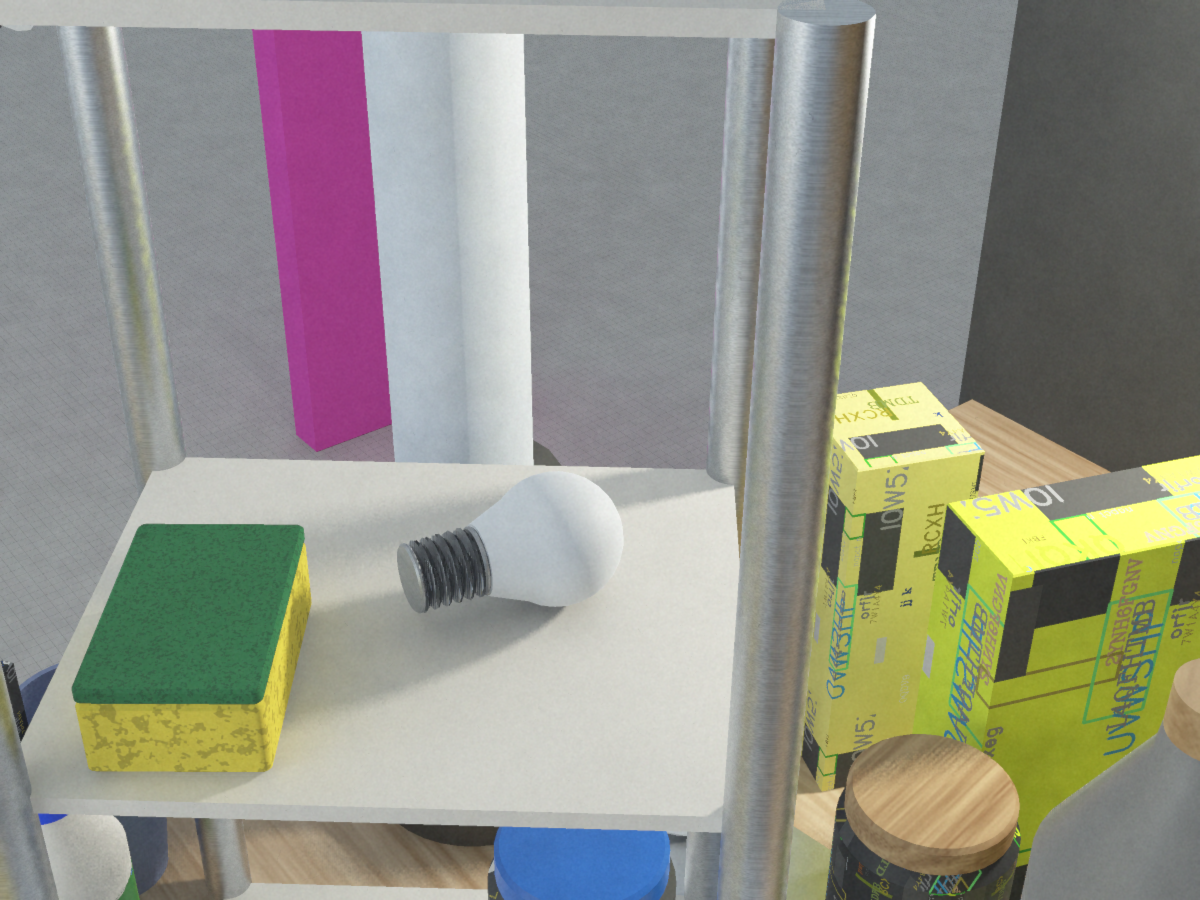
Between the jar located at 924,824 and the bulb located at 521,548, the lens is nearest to the bulb.
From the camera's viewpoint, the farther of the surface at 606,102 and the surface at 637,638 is the surface at 606,102.
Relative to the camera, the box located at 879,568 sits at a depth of 79.2cm.
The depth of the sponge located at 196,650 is 50.6cm.
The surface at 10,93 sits 396.8cm from the camera.
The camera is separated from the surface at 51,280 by 310.5cm.
